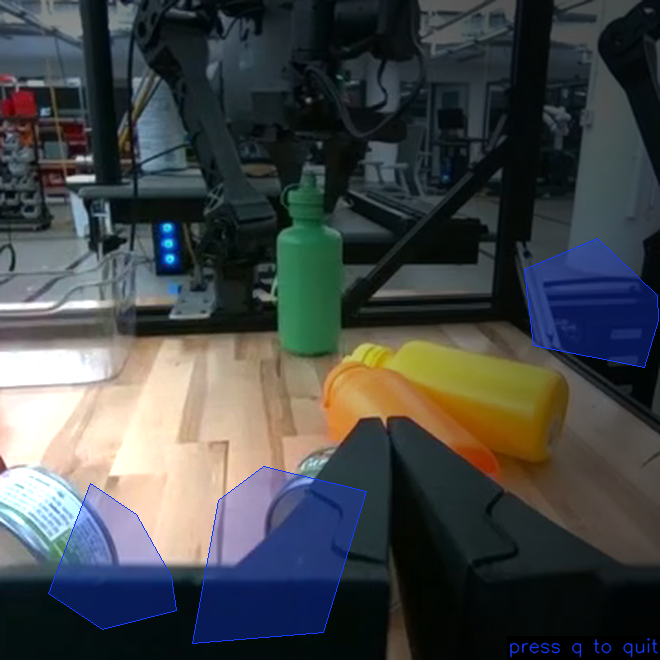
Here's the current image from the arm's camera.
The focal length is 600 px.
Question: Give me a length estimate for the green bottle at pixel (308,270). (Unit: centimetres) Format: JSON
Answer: {"estimate_cm": 20.1}

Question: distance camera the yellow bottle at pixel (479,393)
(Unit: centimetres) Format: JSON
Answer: {"estimate_cm": 45.3}

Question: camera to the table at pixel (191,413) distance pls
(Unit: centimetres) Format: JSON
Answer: {"estimate_cm": 54.2}

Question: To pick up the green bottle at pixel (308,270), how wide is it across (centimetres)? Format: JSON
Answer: {"estimate_cm": 7.0}

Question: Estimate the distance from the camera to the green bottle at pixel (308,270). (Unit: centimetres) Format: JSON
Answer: {"estimate_cm": 63.6}

